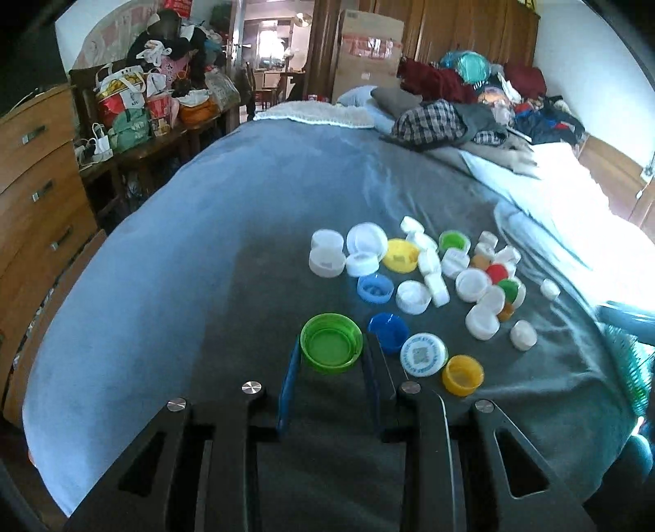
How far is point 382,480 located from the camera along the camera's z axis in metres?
0.102

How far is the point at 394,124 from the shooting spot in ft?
2.407

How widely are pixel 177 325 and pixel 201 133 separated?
4.580ft

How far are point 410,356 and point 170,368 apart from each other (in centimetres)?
15.9

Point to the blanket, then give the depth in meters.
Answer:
(163, 265), 0.197 meters

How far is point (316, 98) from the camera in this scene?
149.4 centimetres

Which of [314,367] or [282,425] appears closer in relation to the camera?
[282,425]

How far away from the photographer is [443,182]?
1.624ft

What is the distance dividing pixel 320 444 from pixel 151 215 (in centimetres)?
30.7

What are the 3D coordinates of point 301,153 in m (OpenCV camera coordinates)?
(-0.053, -0.243, 0.452)

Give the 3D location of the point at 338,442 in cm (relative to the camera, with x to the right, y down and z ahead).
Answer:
(0.6, 9.2, 11.8)

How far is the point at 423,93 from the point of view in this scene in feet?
3.809

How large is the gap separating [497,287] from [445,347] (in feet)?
0.354

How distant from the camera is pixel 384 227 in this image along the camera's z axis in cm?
29.6

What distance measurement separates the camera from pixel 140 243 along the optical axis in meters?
0.214

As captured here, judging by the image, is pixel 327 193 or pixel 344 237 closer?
pixel 344 237

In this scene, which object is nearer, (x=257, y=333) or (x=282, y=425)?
(x=282, y=425)

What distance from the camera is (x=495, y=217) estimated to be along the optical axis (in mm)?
408
